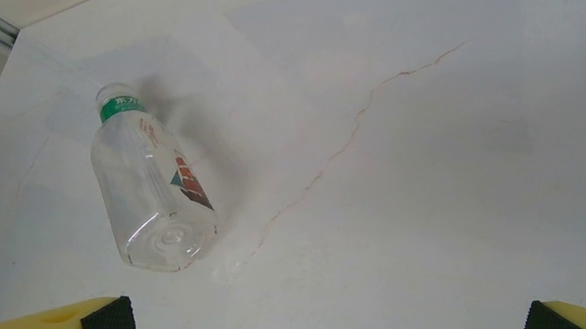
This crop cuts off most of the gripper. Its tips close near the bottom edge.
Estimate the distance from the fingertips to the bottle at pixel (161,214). 198 millimeters
